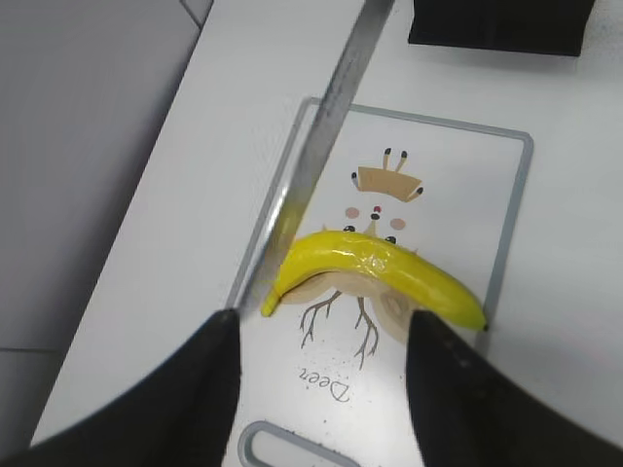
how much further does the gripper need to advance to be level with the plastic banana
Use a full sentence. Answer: The plastic banana lies ahead of the gripper tips, along the gripper axis, by 0.247 m.
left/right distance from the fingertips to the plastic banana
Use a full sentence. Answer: To line the gripper up with the plastic banana, it needs to move 0.004 m right.
